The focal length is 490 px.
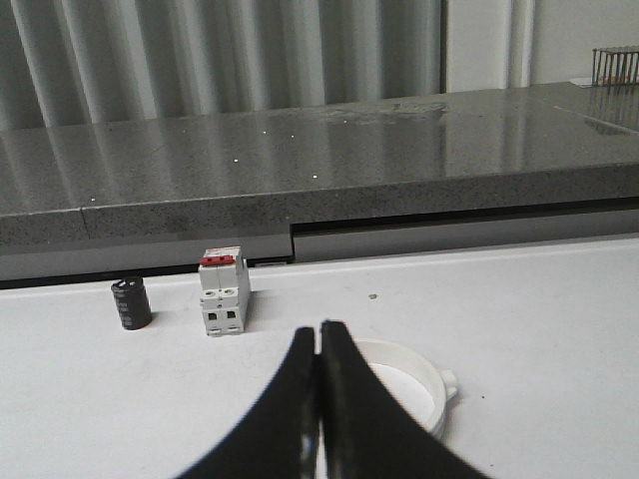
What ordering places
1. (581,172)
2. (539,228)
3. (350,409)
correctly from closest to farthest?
(350,409), (581,172), (539,228)

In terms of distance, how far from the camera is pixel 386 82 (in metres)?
1.035

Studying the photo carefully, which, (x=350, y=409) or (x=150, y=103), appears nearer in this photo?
(x=350, y=409)

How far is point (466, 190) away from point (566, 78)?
0.726m

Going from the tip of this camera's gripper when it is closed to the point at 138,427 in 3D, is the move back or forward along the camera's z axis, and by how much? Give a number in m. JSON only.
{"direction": "forward", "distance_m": 0.259}

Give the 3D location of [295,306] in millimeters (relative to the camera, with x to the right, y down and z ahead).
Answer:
(-22, 82, 513)

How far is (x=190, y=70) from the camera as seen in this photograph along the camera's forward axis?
3.352ft

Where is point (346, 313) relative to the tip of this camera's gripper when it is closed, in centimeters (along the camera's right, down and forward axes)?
(2.8, 5.4, 37.7)

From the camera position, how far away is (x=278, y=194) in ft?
1.813

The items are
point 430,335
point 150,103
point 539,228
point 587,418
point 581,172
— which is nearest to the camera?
point 587,418

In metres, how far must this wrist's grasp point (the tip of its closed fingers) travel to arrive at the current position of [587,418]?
0.313

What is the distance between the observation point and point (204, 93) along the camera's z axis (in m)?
1.032

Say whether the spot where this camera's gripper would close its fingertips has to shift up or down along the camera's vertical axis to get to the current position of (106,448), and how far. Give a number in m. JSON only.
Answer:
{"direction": "down", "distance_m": 0.128}

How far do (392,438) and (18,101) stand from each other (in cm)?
120.6

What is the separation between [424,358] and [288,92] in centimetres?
78.3

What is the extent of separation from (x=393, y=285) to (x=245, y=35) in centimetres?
67.2

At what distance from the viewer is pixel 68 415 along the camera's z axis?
39.3cm

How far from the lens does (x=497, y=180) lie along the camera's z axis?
54.8 cm

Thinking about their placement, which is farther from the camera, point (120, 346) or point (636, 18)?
point (636, 18)

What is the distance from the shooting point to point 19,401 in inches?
16.29

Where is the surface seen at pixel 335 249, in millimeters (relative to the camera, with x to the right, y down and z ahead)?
(24, 27, 602)

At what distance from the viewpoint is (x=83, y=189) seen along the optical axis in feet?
2.042

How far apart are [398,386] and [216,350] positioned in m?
0.171

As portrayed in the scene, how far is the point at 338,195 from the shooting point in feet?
1.817

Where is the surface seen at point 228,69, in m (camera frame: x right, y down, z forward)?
(-0.184, -0.332, 1.032)

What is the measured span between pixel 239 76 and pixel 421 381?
82.5cm

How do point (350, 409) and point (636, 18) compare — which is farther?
point (636, 18)
